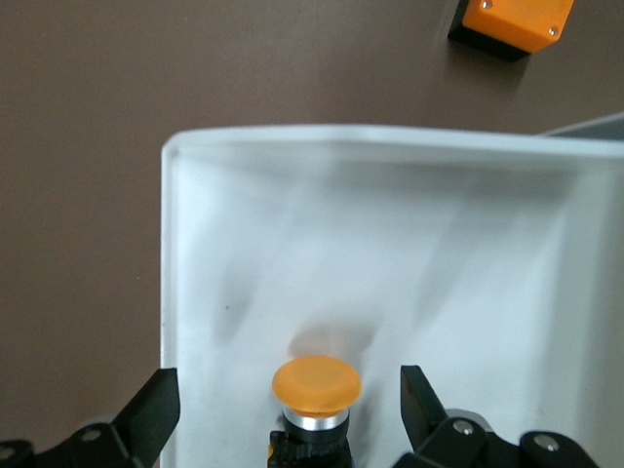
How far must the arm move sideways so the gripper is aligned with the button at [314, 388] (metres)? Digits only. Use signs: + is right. +0.011
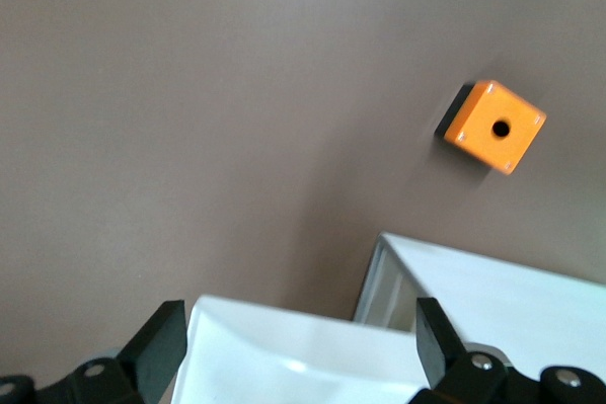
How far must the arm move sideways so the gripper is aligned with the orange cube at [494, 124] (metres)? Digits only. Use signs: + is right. +0.196
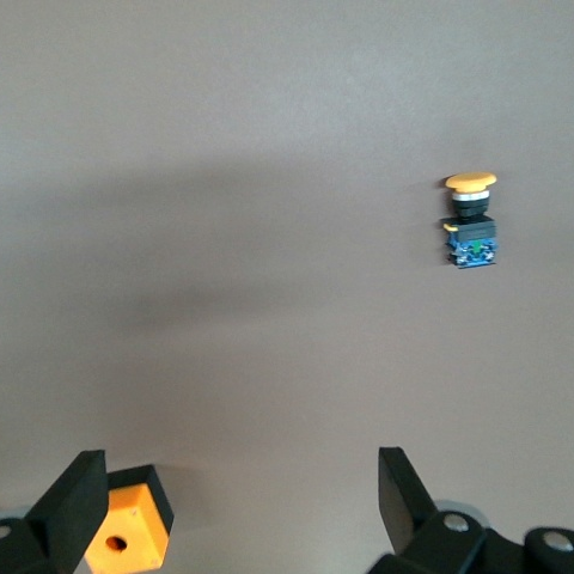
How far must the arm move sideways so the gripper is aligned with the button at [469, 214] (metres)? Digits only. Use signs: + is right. +0.180
